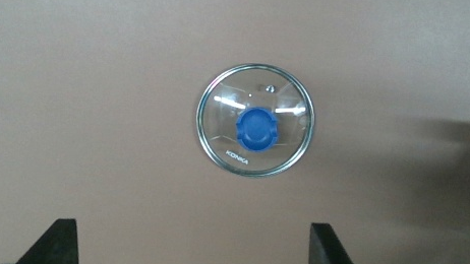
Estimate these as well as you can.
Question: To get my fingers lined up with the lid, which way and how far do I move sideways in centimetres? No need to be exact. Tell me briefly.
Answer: Something like 6 cm right.

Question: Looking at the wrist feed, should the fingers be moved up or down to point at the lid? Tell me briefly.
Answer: Shift up.

